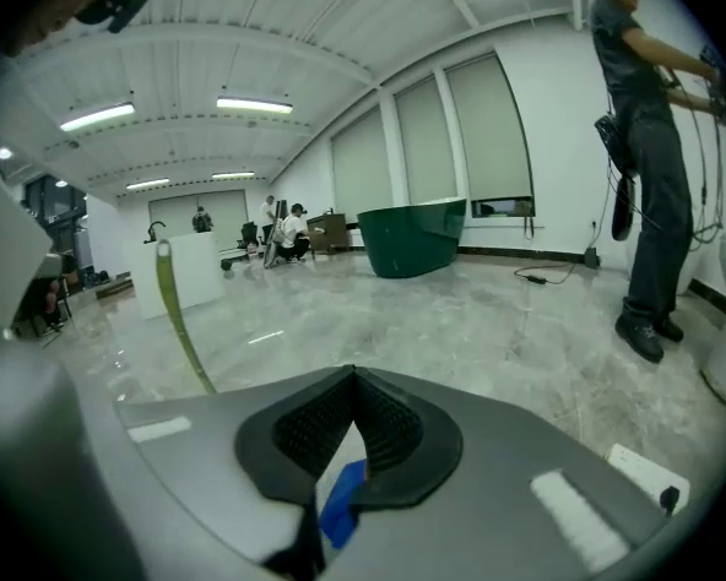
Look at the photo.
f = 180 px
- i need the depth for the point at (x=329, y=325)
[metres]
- The depth is 0.79 meters.
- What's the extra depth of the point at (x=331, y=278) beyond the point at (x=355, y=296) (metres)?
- Looks like 0.48 meters.
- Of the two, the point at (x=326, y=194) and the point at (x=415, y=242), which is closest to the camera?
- The point at (x=415, y=242) sits closer.
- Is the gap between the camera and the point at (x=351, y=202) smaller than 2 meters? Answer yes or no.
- No
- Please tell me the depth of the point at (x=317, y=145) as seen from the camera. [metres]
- It's 3.42 meters away.
